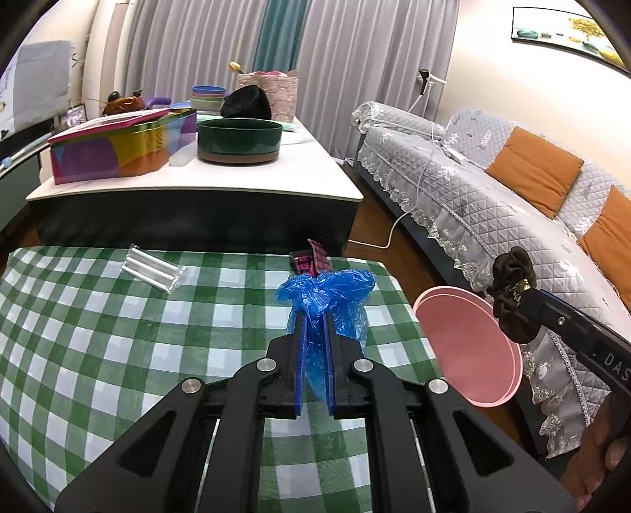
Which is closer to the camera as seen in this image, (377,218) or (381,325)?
(381,325)

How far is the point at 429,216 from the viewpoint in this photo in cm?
88.3

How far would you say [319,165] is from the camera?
40.1 centimetres

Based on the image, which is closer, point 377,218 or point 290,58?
point 377,218

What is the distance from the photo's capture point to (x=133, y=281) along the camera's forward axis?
9.62 inches

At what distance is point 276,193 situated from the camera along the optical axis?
11.24 inches

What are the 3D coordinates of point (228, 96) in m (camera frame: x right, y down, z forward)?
(-0.285, -0.527, 0.630)

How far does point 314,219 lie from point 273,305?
12.3 centimetres

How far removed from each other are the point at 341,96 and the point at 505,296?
213.5 centimetres

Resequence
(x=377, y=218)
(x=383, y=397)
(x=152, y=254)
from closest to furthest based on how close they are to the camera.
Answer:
(x=383, y=397)
(x=152, y=254)
(x=377, y=218)

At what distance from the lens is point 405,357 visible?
243mm

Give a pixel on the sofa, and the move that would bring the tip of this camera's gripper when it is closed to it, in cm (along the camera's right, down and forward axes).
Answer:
(473, 190), offset (52.5, -25.8, 53.0)

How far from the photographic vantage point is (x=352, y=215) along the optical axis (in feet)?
1.069

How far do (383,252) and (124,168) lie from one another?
91.6cm

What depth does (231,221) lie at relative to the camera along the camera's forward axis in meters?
0.297

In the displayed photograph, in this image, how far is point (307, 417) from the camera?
177mm

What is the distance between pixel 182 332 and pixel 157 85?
2.206m

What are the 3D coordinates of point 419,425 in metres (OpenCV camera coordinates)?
(0.034, 0.056, 0.060)
